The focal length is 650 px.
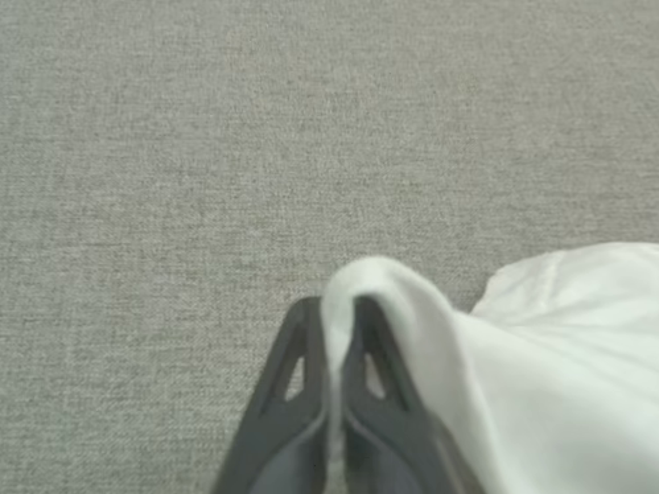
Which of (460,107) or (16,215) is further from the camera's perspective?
(460,107)

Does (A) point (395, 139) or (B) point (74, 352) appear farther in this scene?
(A) point (395, 139)

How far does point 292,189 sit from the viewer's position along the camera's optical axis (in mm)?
199

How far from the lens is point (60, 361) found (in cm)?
15.6

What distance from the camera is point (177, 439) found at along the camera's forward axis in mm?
147

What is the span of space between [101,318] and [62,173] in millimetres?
57

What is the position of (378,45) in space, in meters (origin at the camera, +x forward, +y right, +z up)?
(0.257, 0.019, 0.079)

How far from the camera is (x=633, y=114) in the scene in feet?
0.785

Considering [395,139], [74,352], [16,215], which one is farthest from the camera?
[395,139]

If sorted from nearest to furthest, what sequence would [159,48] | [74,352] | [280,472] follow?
[280,472], [74,352], [159,48]

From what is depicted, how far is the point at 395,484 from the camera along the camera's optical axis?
0.070 metres

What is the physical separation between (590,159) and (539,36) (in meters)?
0.077

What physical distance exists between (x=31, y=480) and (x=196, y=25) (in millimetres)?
185

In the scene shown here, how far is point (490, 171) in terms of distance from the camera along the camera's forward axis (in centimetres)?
21.2

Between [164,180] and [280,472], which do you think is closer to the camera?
[280,472]

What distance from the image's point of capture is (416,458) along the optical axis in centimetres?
7.2

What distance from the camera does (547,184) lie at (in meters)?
0.210

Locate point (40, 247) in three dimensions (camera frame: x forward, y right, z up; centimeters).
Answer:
(17.8, -8.1, 0.0)

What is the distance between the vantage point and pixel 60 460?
142 millimetres

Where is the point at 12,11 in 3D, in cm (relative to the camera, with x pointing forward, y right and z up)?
(25.7, -12.8, 9.5)

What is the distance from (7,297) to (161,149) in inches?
2.67

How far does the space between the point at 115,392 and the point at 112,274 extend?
0.119ft
